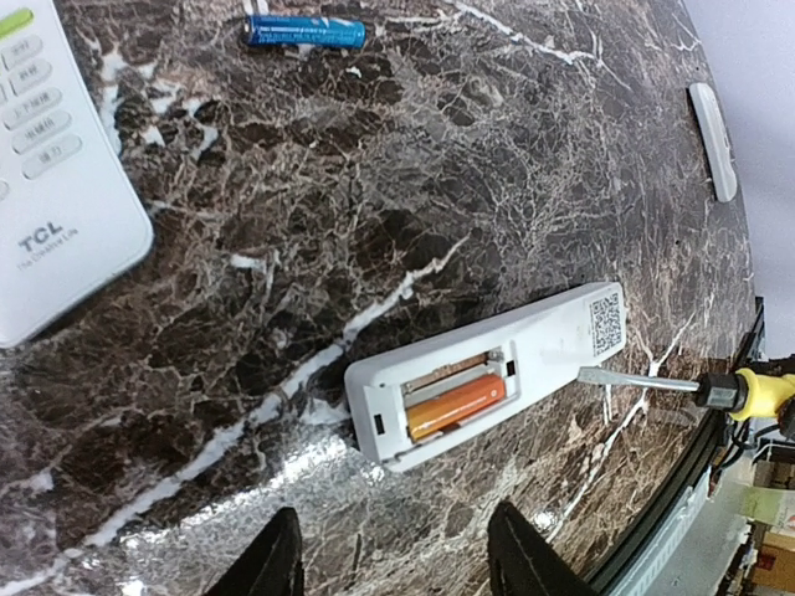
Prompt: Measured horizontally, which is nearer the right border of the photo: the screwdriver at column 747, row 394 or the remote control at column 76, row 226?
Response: the screwdriver

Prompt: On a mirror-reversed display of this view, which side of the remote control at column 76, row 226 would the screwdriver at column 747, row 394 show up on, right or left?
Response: left

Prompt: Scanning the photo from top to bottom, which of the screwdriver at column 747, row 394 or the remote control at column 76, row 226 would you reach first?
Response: the remote control

